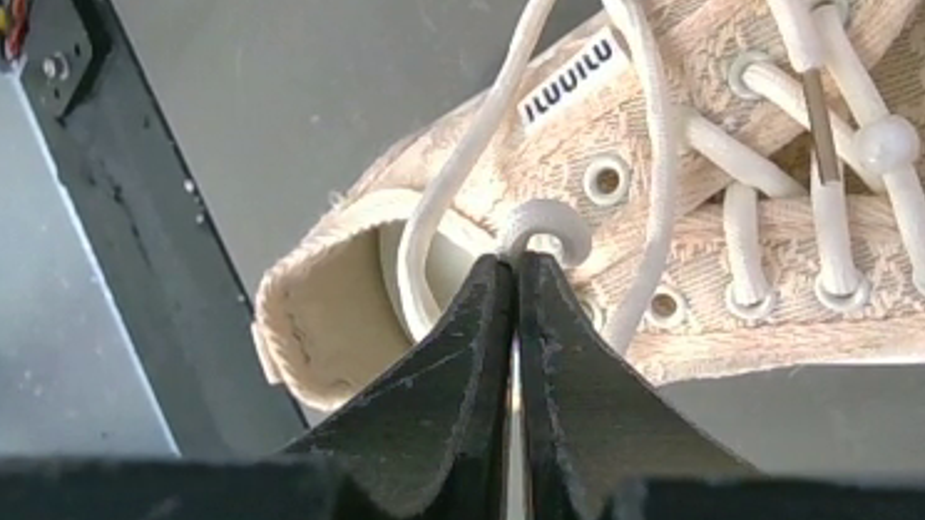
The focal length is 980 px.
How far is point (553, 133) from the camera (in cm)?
18.3
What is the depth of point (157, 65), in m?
0.429
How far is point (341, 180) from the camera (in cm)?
35.2
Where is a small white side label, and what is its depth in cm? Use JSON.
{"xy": [600, 60], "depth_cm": 18.3}
